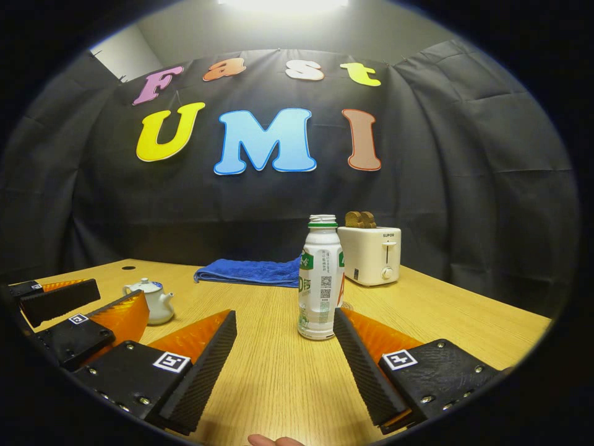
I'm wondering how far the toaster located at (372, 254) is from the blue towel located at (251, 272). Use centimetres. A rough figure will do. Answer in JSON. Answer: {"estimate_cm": 33}
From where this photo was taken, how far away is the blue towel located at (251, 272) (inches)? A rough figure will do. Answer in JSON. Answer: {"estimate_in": 21}
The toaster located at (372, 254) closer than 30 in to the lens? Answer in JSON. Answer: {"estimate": true}
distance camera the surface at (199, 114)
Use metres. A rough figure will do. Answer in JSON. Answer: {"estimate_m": 0.62}
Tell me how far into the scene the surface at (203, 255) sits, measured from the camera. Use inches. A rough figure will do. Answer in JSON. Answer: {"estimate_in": 26}
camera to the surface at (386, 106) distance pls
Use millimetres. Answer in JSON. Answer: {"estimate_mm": 715}
